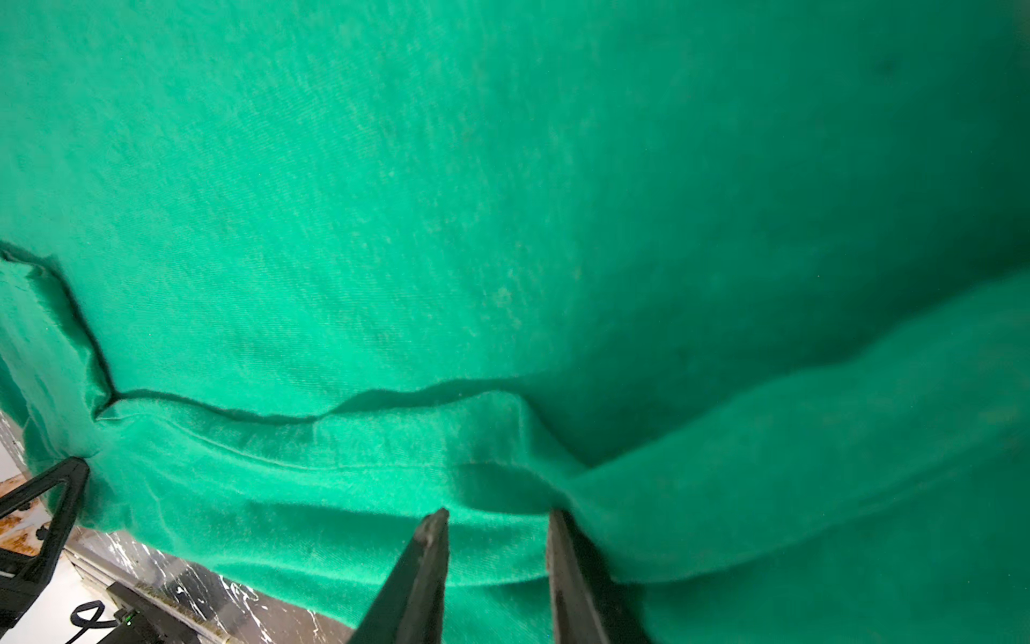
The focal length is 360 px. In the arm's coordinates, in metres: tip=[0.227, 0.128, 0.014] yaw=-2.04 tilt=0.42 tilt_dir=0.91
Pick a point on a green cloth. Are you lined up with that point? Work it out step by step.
Green cloth: at (499, 260)
Spot straight below the gripper: (514, 507)
Error right in the image ~ -0.006 m
Error up in the image ~ 0.065 m
Image right, in the arm's axes = (cos(yaw), sin(yaw)) = (cos(-2.04), sin(-2.04)) = (-0.452, -0.892)
Image up, in the arm's axes = (-sin(yaw), cos(yaw)) = (0.892, -0.452)
Move = error right * image right + error up * image up = -0.006 * (-0.452, -0.892) + 0.065 * (0.892, -0.452) = (0.061, -0.024) m
Goal = tip + move = (0.227, 0.128) + (0.061, -0.024) = (0.288, 0.104) m
Distance to move = sqrt(0.061**2 + (-0.024)**2) = 0.066 m
Lined up (within 0.02 m)? 0.066 >= 0.02, so no
